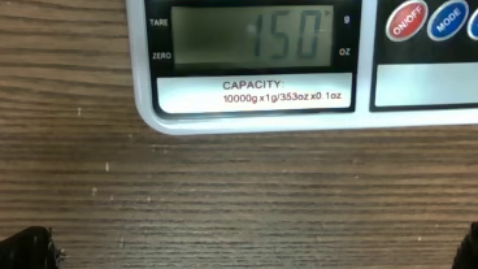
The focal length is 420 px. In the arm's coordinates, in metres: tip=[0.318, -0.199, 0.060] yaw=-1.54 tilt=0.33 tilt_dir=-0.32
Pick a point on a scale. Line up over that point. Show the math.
Scale: at (469, 90)
Spot straight below the gripper: (239, 165)
Gap right in the image ≈ 0.079 m
Gap up in the image ≈ 0.031 m
Image right, in the arm's axes = (cos(yaw), sin(yaw)) = (cos(-1.54), sin(-1.54)) = (0.031, -1.000)
Image up, in the arm's axes = (-sin(yaw), cos(yaw)) = (1.000, 0.031)
Move = gap right × image right + gap up × image up = 0.079 × (0.031, -1.000) + 0.031 × (1.000, 0.031) = (0.033, -0.078) m
Goal = tip + move = (0.318, -0.199) + (0.033, -0.078) = (0.351, -0.277) m
Distance to move = √(0.033² + (-0.078)²) = 0.085 m
Lined up to begin with (within 0.02 m)? 0.085 ≥ 0.02, so no
